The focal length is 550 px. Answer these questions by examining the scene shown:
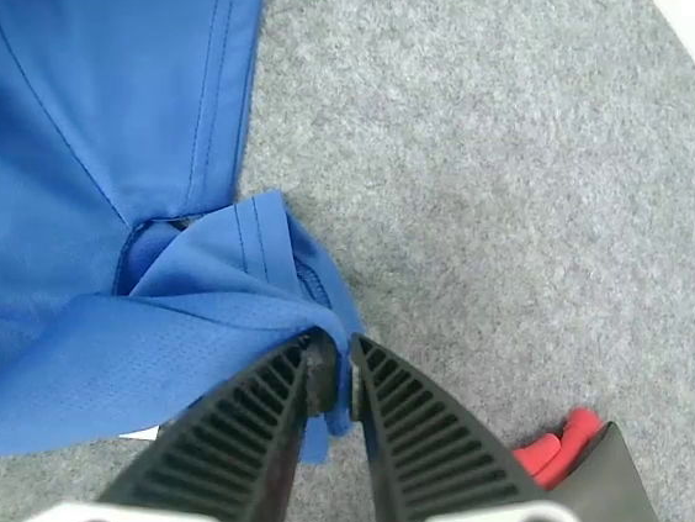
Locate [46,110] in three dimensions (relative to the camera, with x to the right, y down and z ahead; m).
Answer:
(-0.103, -0.052, 0.197)

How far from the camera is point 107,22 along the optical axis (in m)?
0.208

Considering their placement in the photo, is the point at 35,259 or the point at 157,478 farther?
the point at 35,259

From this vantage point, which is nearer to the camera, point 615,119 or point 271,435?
point 271,435

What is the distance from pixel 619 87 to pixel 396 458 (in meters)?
0.315

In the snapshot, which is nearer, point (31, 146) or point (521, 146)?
point (31, 146)

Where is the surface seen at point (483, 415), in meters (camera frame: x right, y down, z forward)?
(0.072, 0.081, 0.290)

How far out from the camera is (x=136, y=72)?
211 millimetres

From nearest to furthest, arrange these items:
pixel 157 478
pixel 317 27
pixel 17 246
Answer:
1. pixel 157 478
2. pixel 17 246
3. pixel 317 27

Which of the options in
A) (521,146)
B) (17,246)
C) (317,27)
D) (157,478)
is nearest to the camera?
(157,478)

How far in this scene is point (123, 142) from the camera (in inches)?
8.12

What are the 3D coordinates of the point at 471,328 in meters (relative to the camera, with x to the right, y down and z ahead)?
(0.064, 0.035, 0.286)

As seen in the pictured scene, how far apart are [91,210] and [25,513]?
0.113 meters

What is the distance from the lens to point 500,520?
0.073m

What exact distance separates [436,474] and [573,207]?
26.2 cm

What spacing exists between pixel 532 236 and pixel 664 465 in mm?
184

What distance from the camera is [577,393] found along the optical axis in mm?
318

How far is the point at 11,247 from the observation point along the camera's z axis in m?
0.192

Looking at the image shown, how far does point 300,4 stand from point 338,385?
18.4 centimetres

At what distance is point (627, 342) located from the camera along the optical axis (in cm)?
33.4

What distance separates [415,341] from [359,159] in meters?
0.092

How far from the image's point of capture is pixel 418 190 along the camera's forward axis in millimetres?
271

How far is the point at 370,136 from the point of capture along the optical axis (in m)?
0.261
